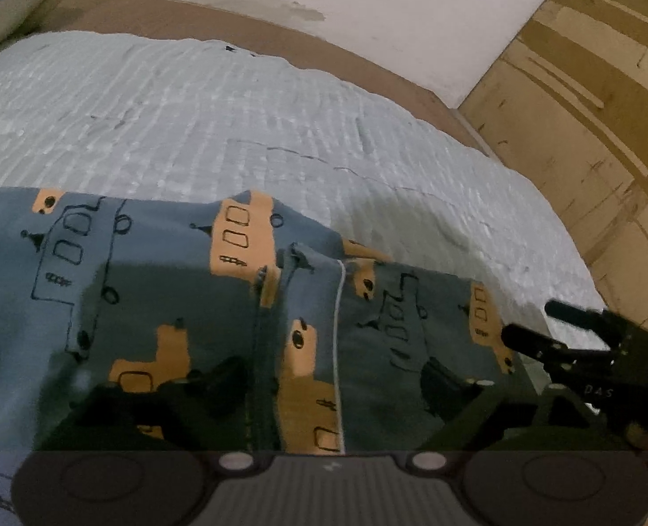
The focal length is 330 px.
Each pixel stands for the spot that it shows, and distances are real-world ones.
Between point (399, 363) and point (548, 431), the distance is twelve centimetres.
The vector from point (604, 155) to point (396, 373) has a length of ninety-nine centimetres.
The straight-line distance between point (603, 176) and point (82, 233) is one hundred eight centimetres.
From where the picture was taken, point (396, 373) is about seventeen centimetres away.
